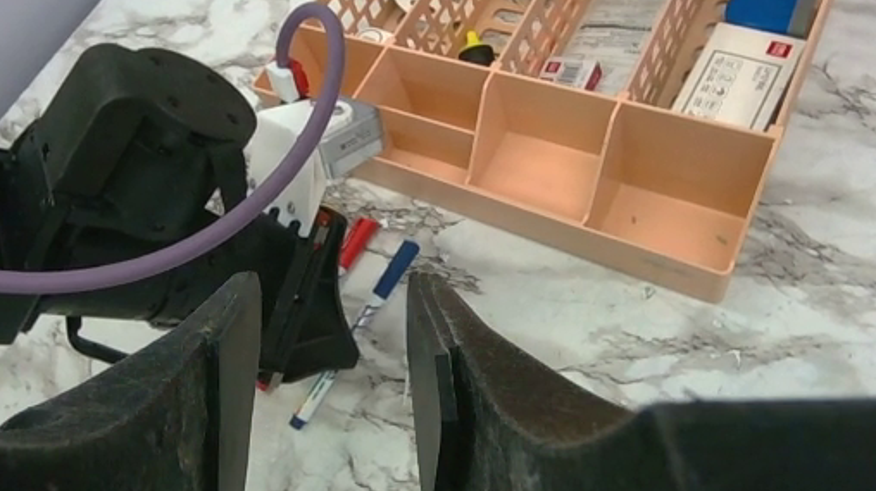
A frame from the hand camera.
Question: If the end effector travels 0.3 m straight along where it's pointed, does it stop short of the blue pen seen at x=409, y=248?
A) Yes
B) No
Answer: B)

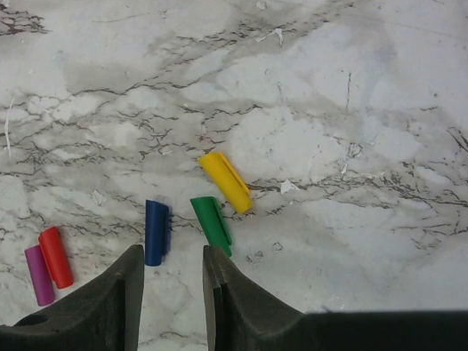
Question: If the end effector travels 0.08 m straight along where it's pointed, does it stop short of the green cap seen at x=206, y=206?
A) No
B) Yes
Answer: A)

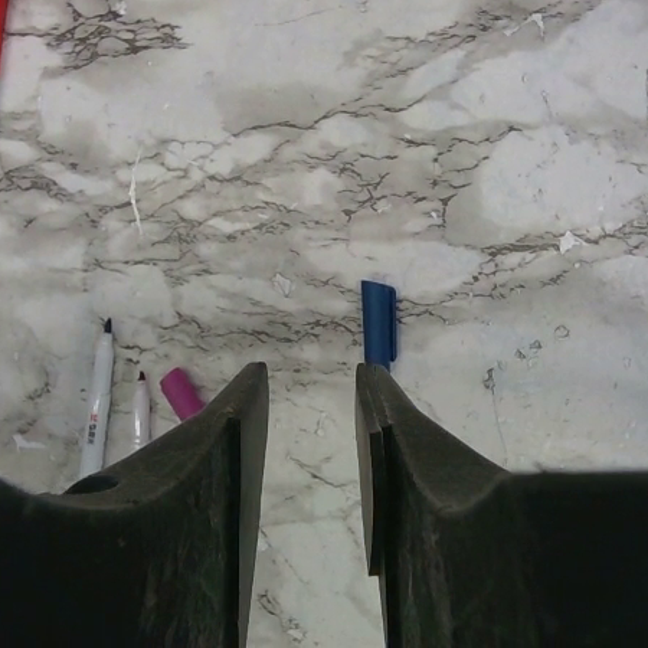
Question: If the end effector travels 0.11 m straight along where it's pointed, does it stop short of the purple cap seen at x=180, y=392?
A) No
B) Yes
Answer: A)

